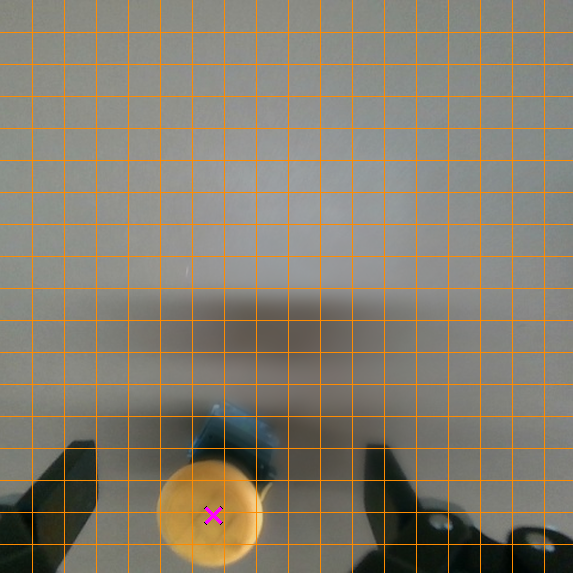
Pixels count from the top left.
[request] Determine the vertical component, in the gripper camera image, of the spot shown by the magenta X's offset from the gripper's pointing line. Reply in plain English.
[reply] To line the gripper up with the spot shown by the magenta X in its own frame, it must move 0.018 meters down.
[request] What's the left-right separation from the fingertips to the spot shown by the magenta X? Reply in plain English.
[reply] The left/right displacement of the spot shown by the magenta X relative to the tool tip is 0.007 meters left.
